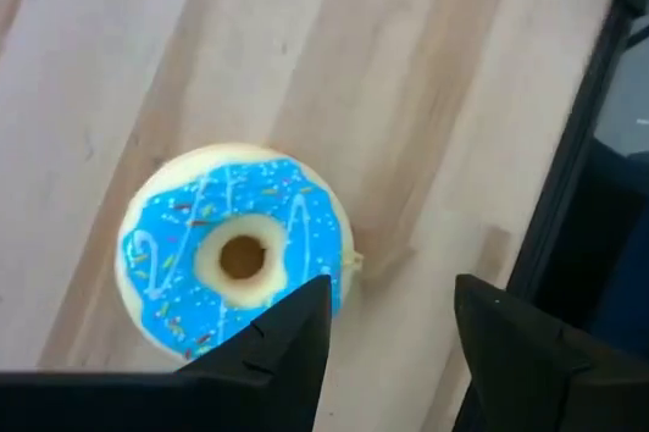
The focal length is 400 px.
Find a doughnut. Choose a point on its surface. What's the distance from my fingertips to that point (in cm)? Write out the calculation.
Where the fingertips would meet: at (397, 288), depth ≈ 11.0 cm
Doughnut: at (233, 230), depth ≈ 13.0 cm
Ahead = object depth - fingertip depth = 13.0 - 11.0 = 2.0 cm
Right of the fingertips ≈ -5.2 cm
Down from the fingertips ≈ -1.6 cm
Total distance = √(ahead² + right² + down²) = √(2.0² + (-5.2)² + (-1.6)²) = 5.8 cm
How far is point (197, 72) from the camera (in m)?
0.14
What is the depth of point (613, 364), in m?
0.06
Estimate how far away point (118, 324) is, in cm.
14.5
